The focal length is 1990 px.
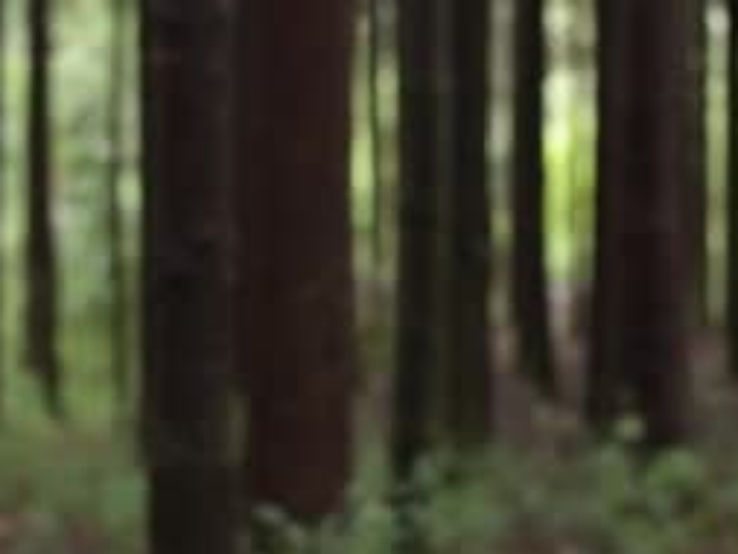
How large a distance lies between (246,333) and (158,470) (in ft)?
12.4

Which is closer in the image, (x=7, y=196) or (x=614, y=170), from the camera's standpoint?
(x=614, y=170)

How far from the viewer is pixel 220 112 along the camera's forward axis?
26.9 feet

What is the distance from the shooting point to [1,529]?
1501 centimetres

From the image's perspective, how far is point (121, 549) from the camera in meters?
13.6

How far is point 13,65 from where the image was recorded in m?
39.2

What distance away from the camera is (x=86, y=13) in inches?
1289

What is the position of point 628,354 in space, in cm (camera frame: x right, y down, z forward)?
(204, 61, 1579)

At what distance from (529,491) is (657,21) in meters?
3.71

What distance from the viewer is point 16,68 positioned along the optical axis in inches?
1531

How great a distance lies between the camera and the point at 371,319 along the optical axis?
97.0ft

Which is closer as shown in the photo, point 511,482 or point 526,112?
point 511,482

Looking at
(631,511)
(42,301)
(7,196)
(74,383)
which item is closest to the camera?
(631,511)

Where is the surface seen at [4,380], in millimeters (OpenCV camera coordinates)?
(-4829, 1372, 26258)

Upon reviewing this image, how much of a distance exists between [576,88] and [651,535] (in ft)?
80.2

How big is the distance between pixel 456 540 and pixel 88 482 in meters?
4.81

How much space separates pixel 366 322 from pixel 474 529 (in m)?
16.3

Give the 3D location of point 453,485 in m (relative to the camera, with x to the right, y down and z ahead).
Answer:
(0.63, 1.55, 14.85)

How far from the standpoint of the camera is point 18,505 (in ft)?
53.8

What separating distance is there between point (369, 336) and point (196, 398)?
19884 mm

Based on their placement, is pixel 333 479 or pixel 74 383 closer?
pixel 333 479

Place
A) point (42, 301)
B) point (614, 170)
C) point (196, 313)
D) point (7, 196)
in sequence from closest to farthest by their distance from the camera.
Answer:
1. point (196, 313)
2. point (614, 170)
3. point (42, 301)
4. point (7, 196)

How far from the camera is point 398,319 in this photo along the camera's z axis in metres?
13.8
